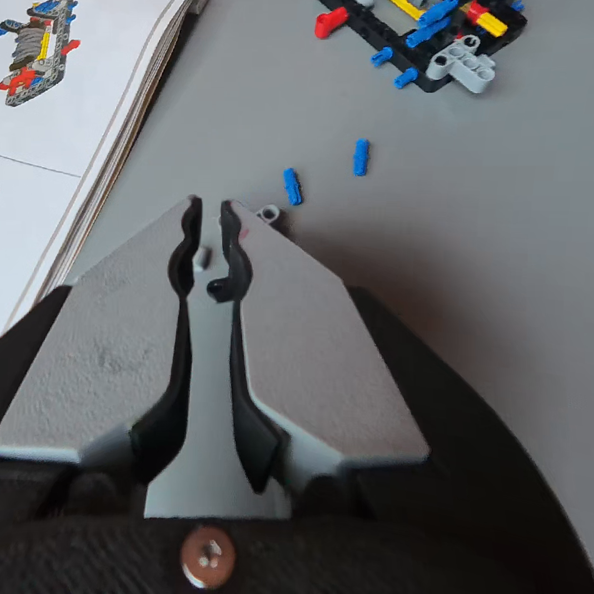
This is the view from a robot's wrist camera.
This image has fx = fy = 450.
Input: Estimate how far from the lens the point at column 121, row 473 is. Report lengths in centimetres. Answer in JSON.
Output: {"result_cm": 6.9}
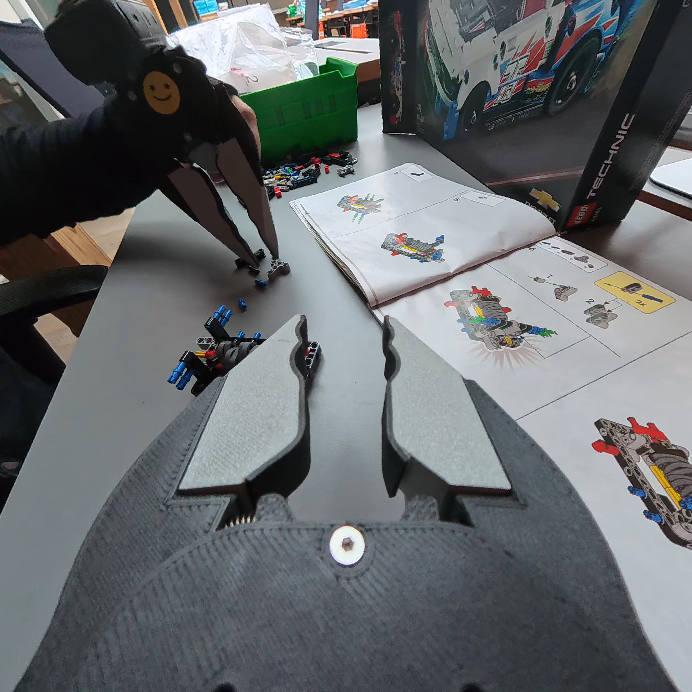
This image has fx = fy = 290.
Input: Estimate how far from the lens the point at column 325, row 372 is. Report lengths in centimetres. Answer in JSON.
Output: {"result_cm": 21.7}
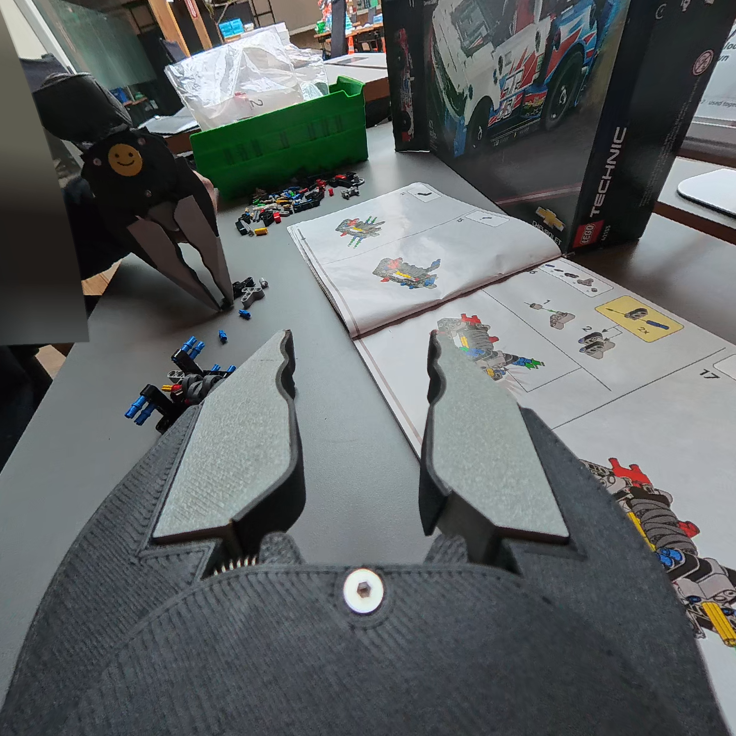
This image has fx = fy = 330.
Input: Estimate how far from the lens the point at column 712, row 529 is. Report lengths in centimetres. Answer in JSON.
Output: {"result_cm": 13.9}
